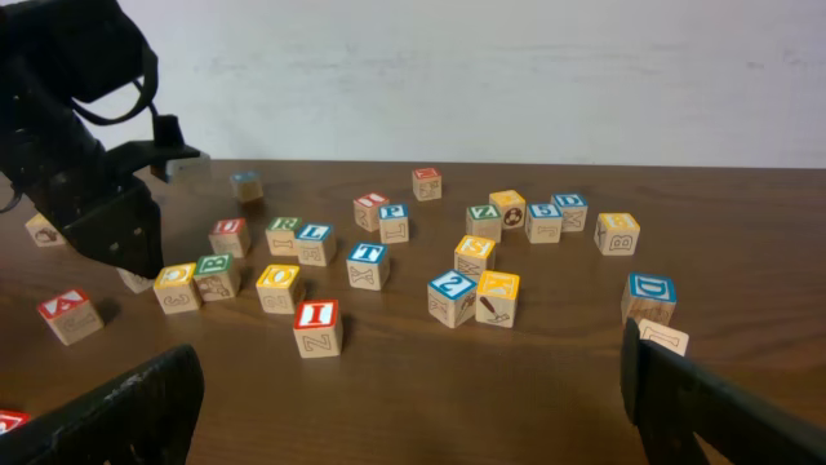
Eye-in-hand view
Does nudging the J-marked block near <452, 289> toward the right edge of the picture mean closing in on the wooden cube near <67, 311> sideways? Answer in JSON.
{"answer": "no"}

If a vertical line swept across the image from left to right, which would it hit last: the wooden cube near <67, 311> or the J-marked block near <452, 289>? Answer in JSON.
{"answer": "the J-marked block"}

